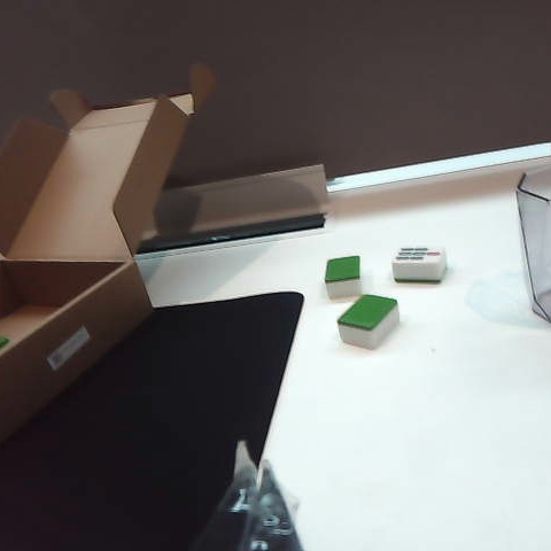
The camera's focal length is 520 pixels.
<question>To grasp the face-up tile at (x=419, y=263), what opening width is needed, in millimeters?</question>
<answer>To fit around the face-up tile at (x=419, y=263), the fingers should spread 33 mm.</answer>
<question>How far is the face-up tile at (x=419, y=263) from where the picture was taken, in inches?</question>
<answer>The estimated depth of the face-up tile at (x=419, y=263) from the camera is 18.5 in.</answer>
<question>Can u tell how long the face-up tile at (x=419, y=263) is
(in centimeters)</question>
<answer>End to end, the face-up tile at (x=419, y=263) spans about 4.8 cm.</answer>
